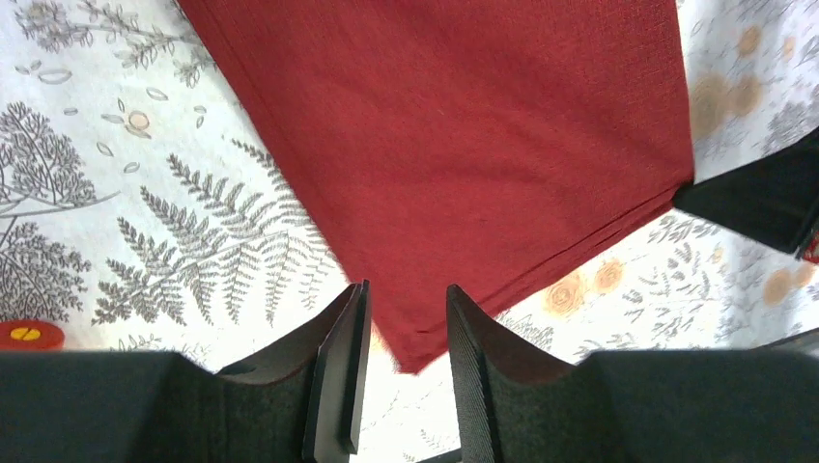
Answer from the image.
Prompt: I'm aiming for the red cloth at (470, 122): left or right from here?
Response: Right

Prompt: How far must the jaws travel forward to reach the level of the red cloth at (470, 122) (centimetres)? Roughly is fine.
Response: 11 centimetres

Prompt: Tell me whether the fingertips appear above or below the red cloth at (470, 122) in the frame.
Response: Below

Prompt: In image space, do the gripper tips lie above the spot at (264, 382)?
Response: Yes

